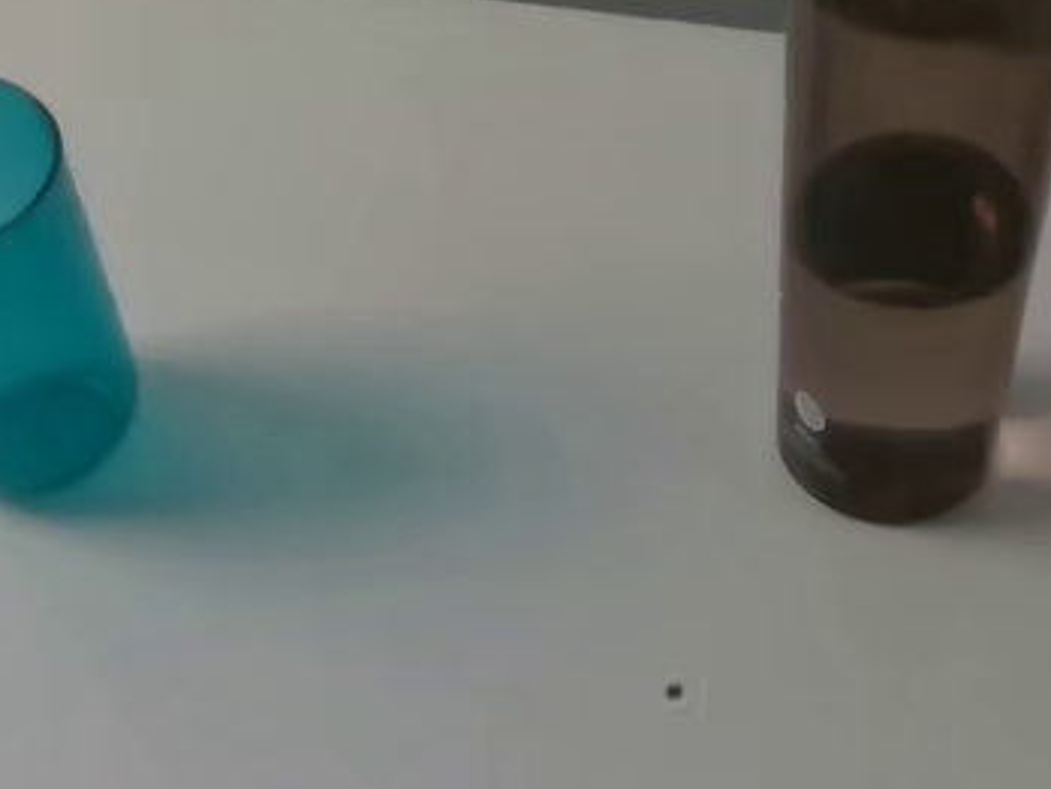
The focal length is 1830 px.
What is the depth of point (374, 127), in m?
0.593
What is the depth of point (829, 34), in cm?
37.2
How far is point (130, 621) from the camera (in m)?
0.486
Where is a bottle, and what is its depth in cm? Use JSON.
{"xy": [941, 19], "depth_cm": 36.1}
